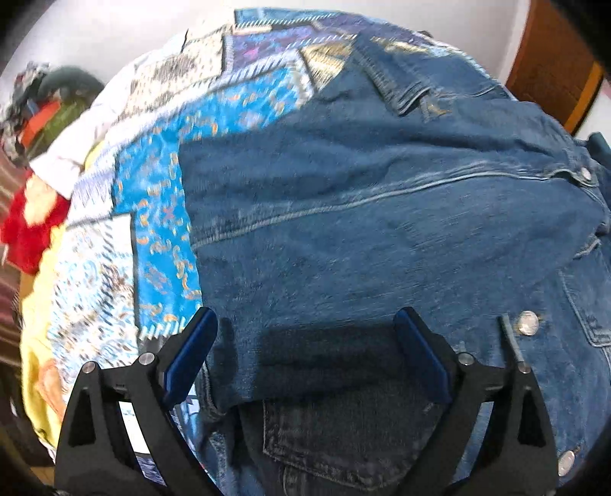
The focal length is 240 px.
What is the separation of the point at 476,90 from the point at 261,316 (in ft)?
1.04

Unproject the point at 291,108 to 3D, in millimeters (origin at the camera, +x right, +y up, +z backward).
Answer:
(-14, 140, -210)

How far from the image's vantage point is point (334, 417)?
0.329ft

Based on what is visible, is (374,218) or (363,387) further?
(374,218)

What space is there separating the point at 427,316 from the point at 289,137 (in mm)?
159

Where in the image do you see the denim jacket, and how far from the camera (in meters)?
[382,229], 0.138 meters

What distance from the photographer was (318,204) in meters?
0.15

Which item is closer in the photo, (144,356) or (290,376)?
(144,356)

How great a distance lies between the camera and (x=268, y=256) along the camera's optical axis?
0.14 m

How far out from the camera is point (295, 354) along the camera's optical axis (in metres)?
0.12

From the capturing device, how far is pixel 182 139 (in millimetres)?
228

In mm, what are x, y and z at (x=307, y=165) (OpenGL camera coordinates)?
(1, 57, -159)

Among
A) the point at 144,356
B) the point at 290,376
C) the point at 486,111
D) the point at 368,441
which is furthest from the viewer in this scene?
the point at 486,111

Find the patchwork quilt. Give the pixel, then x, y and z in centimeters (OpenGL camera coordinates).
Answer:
(153, 214), at (-17.1, 3.6, -22.2)

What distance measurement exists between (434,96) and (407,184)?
13.2 cm

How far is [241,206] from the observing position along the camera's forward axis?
0.508 feet

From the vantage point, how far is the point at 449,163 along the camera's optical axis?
0.477 feet

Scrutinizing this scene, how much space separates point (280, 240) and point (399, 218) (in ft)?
0.25

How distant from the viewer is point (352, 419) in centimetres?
9.7
